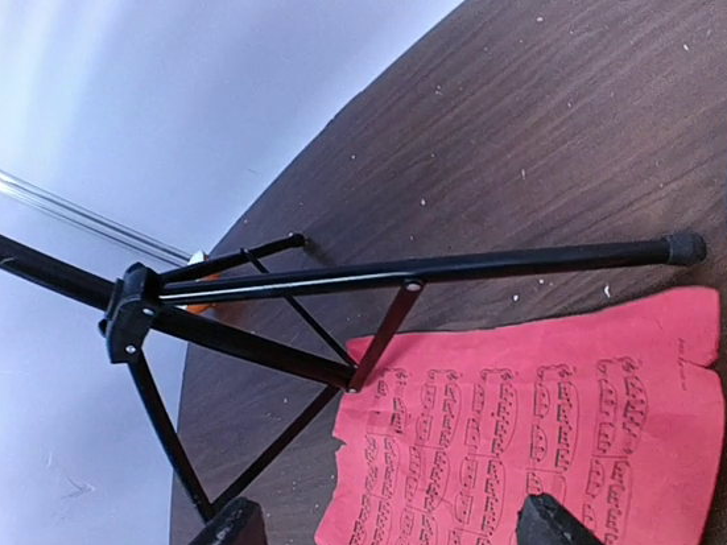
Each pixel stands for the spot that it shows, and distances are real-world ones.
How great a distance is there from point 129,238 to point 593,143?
88.7 centimetres

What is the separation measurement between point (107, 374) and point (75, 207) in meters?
0.353

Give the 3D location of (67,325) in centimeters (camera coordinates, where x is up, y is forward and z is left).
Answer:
(-9.6, 71.4, 55.7)

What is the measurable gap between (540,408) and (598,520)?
76mm

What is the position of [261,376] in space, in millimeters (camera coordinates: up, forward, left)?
(-126, 525, 124)

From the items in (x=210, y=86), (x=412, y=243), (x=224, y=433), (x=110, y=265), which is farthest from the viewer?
(x=110, y=265)

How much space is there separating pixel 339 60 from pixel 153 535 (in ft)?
2.716

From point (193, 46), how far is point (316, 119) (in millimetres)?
223

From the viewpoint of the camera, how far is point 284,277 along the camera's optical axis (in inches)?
8.95

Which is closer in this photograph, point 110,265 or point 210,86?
point 210,86

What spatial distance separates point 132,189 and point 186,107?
0.763 ft

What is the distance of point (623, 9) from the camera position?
0.292 meters

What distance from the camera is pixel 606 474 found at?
0.642 ft

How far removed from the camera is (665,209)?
0.223 metres

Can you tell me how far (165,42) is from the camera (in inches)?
21.66

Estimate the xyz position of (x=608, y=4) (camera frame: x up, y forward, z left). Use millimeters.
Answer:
(241, 307, -215)

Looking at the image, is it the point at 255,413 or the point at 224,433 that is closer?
the point at 255,413

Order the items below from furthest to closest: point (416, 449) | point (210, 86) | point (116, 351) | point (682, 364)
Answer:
point (210, 86) > point (416, 449) > point (116, 351) > point (682, 364)

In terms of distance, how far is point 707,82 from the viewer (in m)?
0.217

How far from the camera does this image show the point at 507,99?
1.210 ft

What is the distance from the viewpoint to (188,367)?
76.1 centimetres

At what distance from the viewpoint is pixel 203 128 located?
67.9 centimetres
